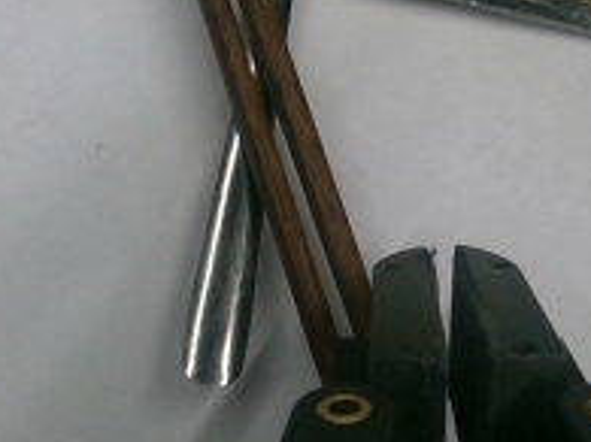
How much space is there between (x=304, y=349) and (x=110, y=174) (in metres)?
0.054

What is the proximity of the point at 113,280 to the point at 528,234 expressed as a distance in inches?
3.24

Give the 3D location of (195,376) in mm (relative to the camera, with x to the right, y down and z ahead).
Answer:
(-17, 28, 119)

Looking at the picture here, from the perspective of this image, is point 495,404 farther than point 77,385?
No

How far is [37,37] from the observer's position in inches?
5.91

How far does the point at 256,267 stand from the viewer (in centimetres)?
12.7

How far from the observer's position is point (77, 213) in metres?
0.134

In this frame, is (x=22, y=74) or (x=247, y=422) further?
(x=22, y=74)

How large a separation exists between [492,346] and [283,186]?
53 mm

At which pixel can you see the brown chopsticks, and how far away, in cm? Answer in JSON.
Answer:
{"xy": [259, 119], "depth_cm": 12.6}

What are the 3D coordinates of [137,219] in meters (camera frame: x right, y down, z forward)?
(-0.030, 0.000, 0.133)

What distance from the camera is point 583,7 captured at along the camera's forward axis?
0.493 ft

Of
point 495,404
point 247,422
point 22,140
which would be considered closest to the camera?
point 495,404

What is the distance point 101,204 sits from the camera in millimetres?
135

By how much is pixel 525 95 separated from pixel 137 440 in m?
0.107

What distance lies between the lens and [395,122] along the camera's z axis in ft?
0.465

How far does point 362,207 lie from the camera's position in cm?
13.4

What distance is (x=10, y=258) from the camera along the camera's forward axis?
0.130 meters
